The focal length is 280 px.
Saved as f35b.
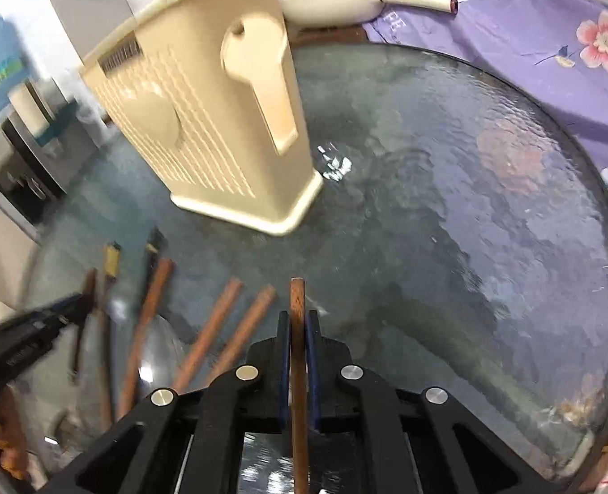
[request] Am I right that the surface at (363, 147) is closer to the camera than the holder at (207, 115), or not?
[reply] no
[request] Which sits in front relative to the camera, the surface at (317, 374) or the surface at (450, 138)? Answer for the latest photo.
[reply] the surface at (317, 374)
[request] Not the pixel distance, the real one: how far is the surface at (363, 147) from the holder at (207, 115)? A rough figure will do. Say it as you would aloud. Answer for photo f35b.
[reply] fifteen centimetres
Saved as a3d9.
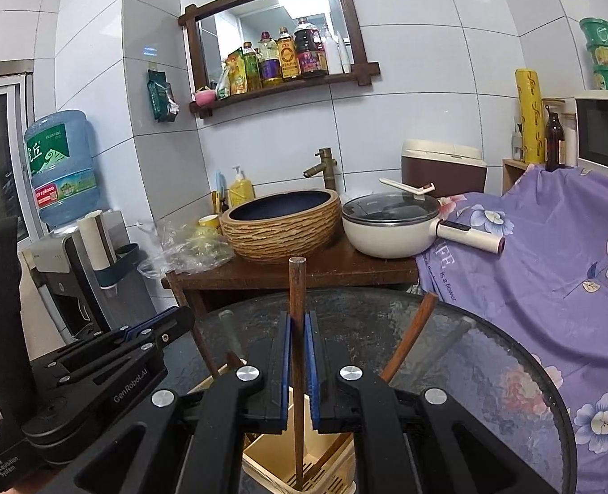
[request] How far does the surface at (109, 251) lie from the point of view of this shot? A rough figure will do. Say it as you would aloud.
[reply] sixty-nine centimetres
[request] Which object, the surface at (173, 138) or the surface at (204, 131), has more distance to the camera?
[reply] the surface at (204, 131)
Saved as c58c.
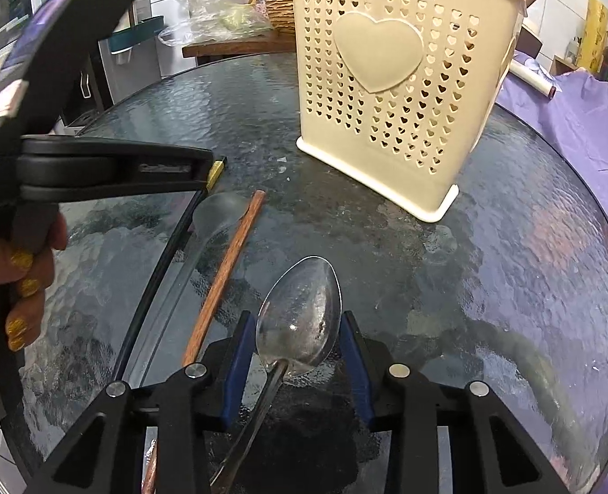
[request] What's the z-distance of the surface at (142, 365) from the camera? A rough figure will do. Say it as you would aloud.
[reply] eleven centimetres
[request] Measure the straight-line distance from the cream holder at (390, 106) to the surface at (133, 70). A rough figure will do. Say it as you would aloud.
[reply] eighty-nine centimetres
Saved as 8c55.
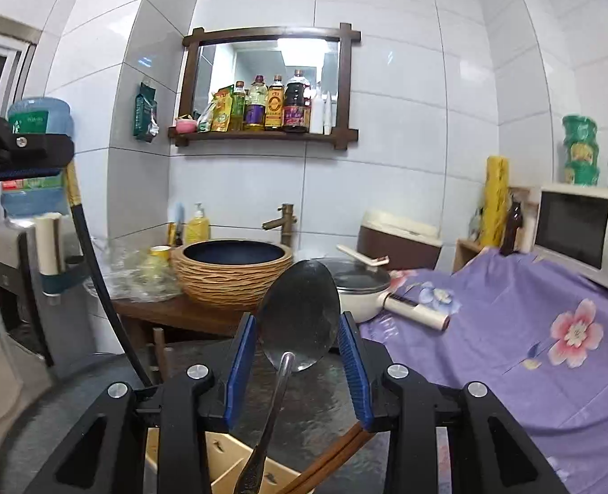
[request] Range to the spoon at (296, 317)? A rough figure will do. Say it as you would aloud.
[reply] twelve centimetres
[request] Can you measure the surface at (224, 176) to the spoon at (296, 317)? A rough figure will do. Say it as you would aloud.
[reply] one hundred six centimetres
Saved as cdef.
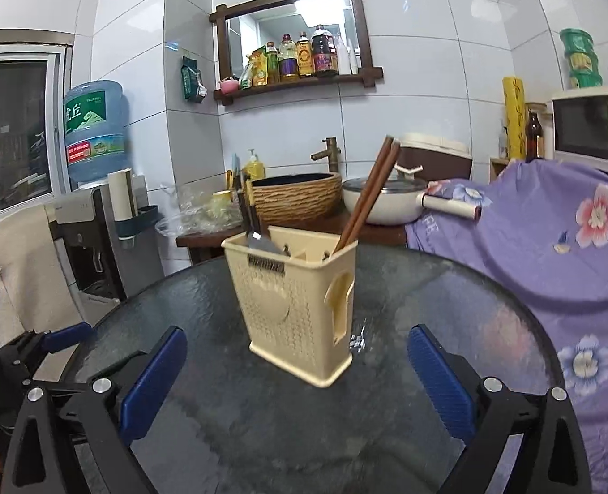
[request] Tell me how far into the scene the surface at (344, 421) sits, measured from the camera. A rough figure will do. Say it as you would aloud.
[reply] twenty-four centimetres
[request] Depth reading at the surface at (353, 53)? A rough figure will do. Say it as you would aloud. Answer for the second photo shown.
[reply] eighty-two centimetres
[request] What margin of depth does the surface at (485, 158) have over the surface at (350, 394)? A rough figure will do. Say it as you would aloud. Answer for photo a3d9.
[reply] eighty-three centimetres
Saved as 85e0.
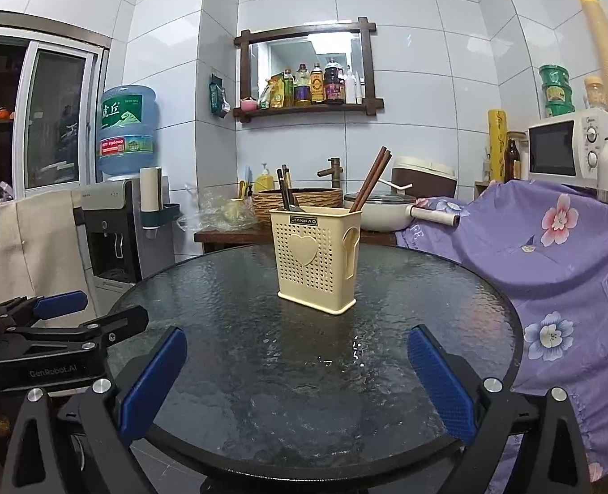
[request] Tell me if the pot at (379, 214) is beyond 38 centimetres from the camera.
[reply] yes
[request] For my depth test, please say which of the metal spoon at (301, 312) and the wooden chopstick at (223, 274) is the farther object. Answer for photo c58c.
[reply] the wooden chopstick
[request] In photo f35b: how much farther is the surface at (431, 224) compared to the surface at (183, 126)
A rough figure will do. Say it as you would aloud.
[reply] four centimetres
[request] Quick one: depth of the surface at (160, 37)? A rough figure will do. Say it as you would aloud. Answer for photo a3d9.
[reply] seventy-six centimetres
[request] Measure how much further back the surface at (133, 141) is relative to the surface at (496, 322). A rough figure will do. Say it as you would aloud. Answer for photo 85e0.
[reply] fifty-five centimetres
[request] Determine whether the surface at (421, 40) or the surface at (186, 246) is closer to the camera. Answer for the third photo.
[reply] the surface at (421, 40)
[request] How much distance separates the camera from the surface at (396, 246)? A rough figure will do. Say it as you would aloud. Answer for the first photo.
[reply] seventeen centimetres
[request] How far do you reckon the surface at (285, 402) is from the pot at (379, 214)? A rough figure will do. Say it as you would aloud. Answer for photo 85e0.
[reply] seventy-nine centimetres
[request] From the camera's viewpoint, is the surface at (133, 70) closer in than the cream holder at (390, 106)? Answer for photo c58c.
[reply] no
